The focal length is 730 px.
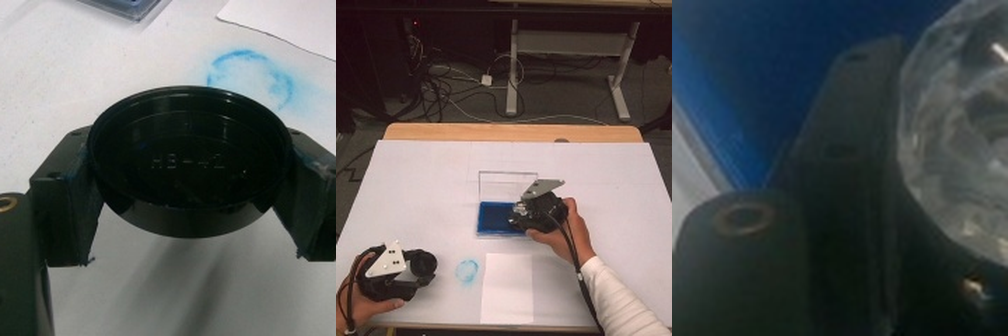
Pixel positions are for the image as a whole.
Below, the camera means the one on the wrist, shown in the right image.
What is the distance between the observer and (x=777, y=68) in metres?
0.157

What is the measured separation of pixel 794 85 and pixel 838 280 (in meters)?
0.080

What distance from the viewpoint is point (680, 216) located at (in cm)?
16.1

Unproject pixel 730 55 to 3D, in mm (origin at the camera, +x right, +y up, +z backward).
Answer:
(-22, 24, -158)

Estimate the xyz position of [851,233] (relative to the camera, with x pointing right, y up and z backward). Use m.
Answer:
(0.002, -0.007, -0.078)

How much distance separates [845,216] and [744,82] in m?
0.084

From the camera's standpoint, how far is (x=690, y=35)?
0.161m

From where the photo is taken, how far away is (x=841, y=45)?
0.158 meters

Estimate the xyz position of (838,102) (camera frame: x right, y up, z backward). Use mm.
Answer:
(0, 8, -88)

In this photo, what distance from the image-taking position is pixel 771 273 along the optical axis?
2.68 inches

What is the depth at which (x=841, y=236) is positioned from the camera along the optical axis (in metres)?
0.079

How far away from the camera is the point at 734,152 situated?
15.0 centimetres

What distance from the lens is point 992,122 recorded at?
3.33 inches

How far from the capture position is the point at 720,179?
0.154 meters
